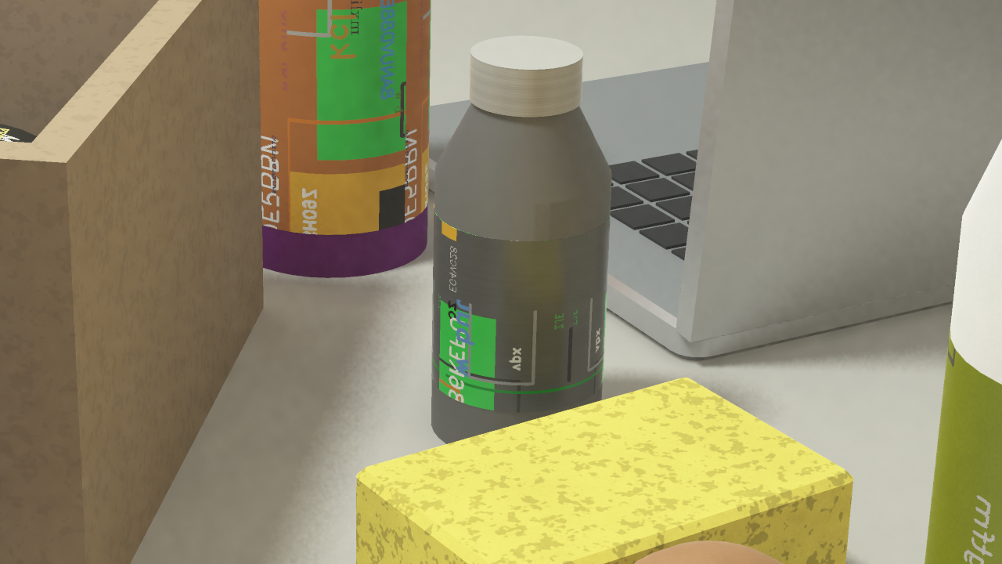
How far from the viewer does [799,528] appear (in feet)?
1.863

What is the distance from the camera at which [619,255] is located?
2.491 feet

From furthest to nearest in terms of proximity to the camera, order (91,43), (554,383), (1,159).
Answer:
(91,43) > (554,383) > (1,159)

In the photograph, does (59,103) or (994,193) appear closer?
(994,193)

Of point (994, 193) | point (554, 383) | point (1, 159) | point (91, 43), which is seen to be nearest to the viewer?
point (994, 193)

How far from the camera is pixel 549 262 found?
2.065 ft

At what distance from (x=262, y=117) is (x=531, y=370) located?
16.0 centimetres

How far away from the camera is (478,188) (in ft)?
2.050

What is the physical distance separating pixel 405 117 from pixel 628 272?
3.42 inches

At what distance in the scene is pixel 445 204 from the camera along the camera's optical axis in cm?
63.5

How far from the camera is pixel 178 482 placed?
0.635 m

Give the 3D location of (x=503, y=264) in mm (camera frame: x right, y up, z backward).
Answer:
(1, 5, -629)

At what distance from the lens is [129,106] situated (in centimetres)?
56.4

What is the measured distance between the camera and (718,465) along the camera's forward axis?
1.887 feet

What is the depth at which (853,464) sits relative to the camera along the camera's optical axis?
0.655 meters

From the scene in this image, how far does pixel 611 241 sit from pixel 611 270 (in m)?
0.025

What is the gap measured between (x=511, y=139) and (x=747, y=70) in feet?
0.277

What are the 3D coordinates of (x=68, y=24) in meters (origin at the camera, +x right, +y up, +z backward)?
(-0.128, 0.076, -0.703)

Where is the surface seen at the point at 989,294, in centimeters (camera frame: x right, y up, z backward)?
(8.9, -0.2, -43.2)

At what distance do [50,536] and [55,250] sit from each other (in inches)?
2.85

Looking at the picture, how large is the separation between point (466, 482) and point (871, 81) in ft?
0.677

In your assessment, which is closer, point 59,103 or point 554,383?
point 554,383
